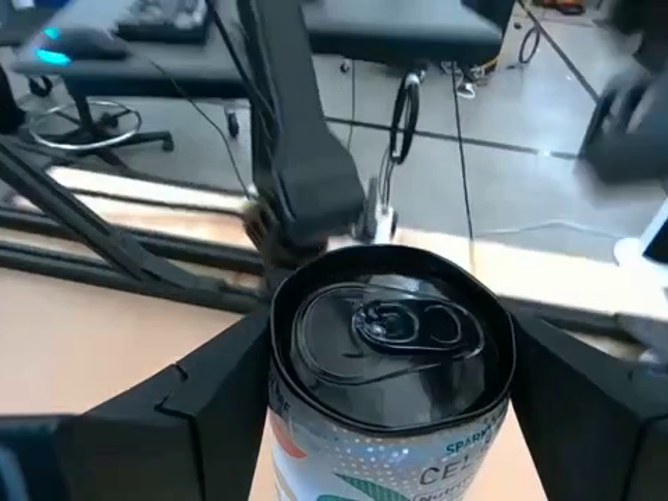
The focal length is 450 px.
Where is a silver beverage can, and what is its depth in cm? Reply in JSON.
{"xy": [391, 363], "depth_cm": 9.6}
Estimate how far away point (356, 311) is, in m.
0.105
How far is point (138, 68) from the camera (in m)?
0.712
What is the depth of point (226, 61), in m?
0.757
